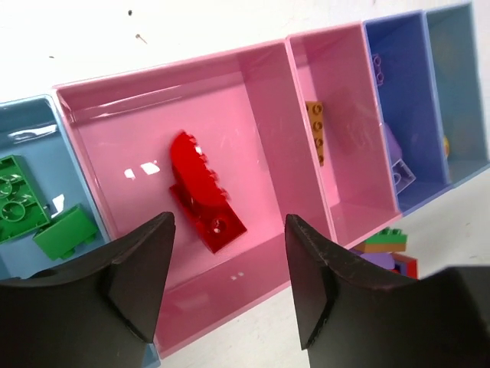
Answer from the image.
Question: Based on the image, should the gripper go left or right to retreat from the darker blue bin near 406,77?
Answer: left

Question: With respect to the darker blue bin near 406,77, is the light blue bin near 34,127 on the right or the left as seen in the photo?
Answer: left

Question: In the wrist camera image, does the wide pink bin near 268,107 need to be moved right or left to be at the darker blue bin near 406,77?
Answer: right

